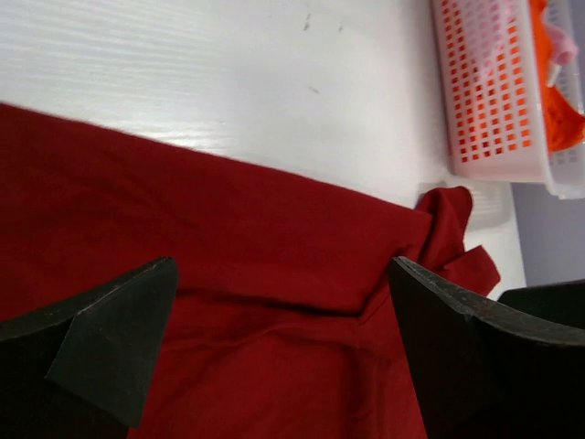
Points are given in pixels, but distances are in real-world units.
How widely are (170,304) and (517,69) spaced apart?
1.264ft

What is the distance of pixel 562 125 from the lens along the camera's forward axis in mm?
502

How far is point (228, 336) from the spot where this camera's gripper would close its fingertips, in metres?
0.071

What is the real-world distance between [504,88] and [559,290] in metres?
0.249

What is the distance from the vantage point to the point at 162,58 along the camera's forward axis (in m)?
0.192

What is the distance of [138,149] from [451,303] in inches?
6.07

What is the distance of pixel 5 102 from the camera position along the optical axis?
14.3 centimetres

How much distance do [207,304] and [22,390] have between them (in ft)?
0.403

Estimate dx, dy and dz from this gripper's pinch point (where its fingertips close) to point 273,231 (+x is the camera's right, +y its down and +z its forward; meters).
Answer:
(-0.008, -0.012, 0.077)

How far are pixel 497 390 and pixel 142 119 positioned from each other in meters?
0.184

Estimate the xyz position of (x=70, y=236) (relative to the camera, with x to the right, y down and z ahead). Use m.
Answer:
(-0.095, 0.005, 0.150)

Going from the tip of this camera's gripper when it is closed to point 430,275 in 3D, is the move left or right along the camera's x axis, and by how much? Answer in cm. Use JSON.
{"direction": "right", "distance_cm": 4.9}

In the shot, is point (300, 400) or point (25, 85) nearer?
point (25, 85)

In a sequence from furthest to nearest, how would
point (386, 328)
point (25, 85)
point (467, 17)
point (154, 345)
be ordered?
point (467, 17), point (386, 328), point (25, 85), point (154, 345)

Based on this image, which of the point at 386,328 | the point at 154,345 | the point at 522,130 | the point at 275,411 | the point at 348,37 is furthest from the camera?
the point at 522,130

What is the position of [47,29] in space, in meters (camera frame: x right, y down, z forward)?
(-0.109, -0.086, 0.156)

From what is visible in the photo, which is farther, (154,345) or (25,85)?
(25,85)

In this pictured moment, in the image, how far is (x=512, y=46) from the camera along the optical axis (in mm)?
349

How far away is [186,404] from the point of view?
180 millimetres

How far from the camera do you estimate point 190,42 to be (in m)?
0.205

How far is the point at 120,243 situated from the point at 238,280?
61 mm

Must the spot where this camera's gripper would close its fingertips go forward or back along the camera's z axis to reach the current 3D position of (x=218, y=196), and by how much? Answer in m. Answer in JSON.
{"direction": "forward", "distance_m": 0.052}

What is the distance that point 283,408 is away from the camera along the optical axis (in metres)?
0.222

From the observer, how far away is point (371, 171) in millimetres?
315

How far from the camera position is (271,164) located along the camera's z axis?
0.780ft

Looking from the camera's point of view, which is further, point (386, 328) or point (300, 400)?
point (386, 328)

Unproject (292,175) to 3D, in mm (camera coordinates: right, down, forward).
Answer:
(-2, -33, 242)
